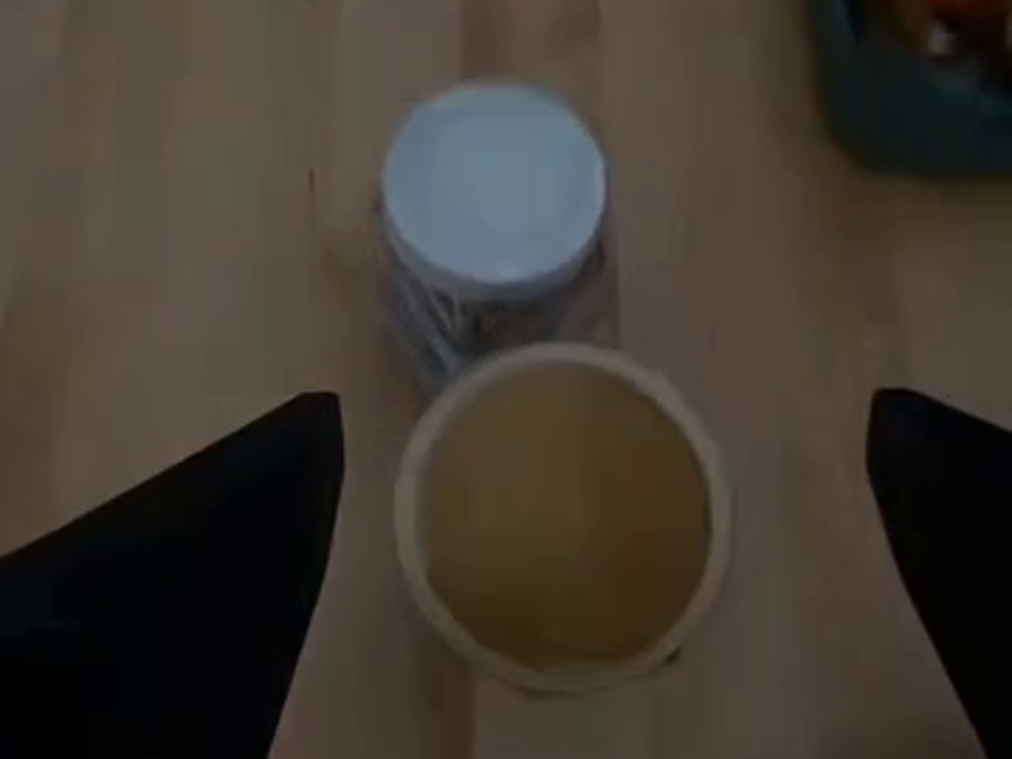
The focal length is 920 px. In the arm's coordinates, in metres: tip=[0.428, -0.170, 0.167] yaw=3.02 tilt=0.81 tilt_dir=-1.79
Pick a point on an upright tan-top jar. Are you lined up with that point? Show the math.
Upright tan-top jar: pixel (559, 512)
Going straight down, the gripper lands at: (556, 526)
Offset right in the picture ≈ 0.001 m
Offset up in the picture ≈ 0.003 m
Picture right, in the arm's axes = (cos(yaw), sin(yaw)) = (cos(3.02), sin(3.02)) = (-0.993, 0.121)
Picture up, in the arm's axes = (-sin(yaw), cos(yaw)) = (-0.121, -0.993)
Move = offset right * picture right + offset up * picture up = 0.001 * (-0.993, 0.121) + 0.003 * (-0.121, -0.993) = (-0.001, -0.003) m
New position = tip + move = (0.428, -0.170) + (-0.001, -0.003) = (0.427, -0.173) m
Length of the move = sqrt((-0.001)^2 + (-0.003)^2) = 0.003 m
Lined up (within 0.02 m)? 0.003 < 0.02, so yes
